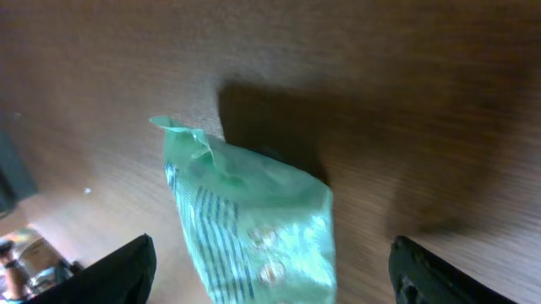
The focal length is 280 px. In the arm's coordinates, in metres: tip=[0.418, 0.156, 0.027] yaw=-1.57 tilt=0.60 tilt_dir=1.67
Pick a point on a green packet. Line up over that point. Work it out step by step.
Green packet: pixel (254, 205)
Where the gripper would land: (271, 247)
Error right in the picture ≈ -0.008 m
Error up in the picture ≈ 0.013 m
Picture right, in the arm's axes = (cos(yaw), sin(yaw)) = (cos(-1.57), sin(-1.57)) = (0.001, -1.000)
Picture up, in the arm's axes = (-sin(yaw), cos(yaw)) = (1.000, 0.001)
Move = error right × picture right + error up × picture up = -0.008 × (0.001, -1.000) + 0.013 × (1.000, 0.001) = (0.013, 0.008) m
Goal = tip + move = (0.418, 0.156) + (0.013, 0.008) = (0.431, 0.164) m
Distance to move = √(0.013² + 0.008²) = 0.015 m
Lined up to begin with (within 0.02 m)? 0.015 < 0.02, so yes
